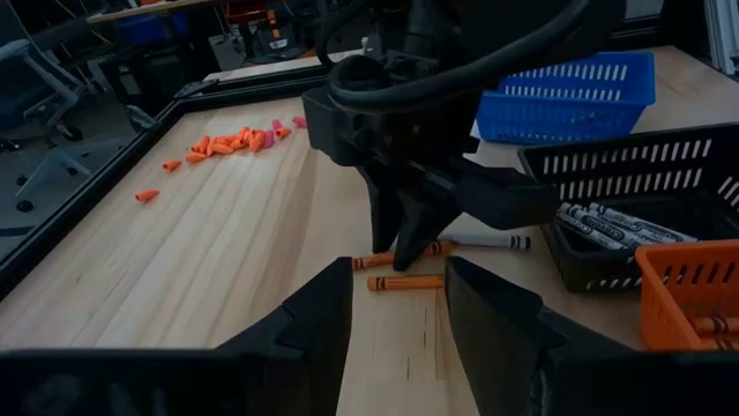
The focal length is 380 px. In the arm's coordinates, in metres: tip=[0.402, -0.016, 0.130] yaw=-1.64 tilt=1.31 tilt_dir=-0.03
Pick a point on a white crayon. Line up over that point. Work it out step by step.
White crayon: pixel (485, 242)
Spot straight below the gripper: below the image
Gap right in the image ≈ 0.057 m
Gap up in the image ≈ 0.141 m
Image right, in the arm's axes = (cos(yaw), sin(yaw)) = (cos(-1.64), sin(-1.64)) = (-0.069, -0.998)
Image up, in the arm's axes = (-sin(yaw), cos(yaw)) = (0.998, -0.069)
Move = gap right · image right + gap up · image up = 0.057 · (-0.069, -0.998) + 0.141 · (0.998, -0.069) = (0.137, -0.067) m
Goal = tip + move = (0.402, -0.016) + (0.137, -0.067) = (0.539, -0.083) m
Distance to move = √(0.137² + (-0.067)²) = 0.153 m
Lined up before the move (within 0.02 m)? 0.153 ≥ 0.02, so no
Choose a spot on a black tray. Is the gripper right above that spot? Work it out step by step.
Black tray: pixel (612, 225)
Spot straight below the gripper: below the image
Gap right in the image ≈ 0.144 m
Gap up in the image ≈ 0.131 m
Image right, in the arm's axes = (cos(yaw), sin(yaw)) = (cos(-1.64), sin(-1.64)) = (-0.069, -0.998)
Image up, in the arm's axes = (-sin(yaw), cos(yaw)) = (0.998, -0.069)
Move = gap right · image right + gap up · image up = 0.144 · (-0.069, -0.998) + 0.131 · (0.998, -0.069) = (0.121, -0.153) m
Goal = tip + move = (0.402, -0.016) + (0.121, -0.153) = (0.523, -0.169) m
Distance to move = √(0.121² + (-0.153)²) = 0.195 m
Lined up (within 0.02 m)? 0.195 ≥ 0.02, so no
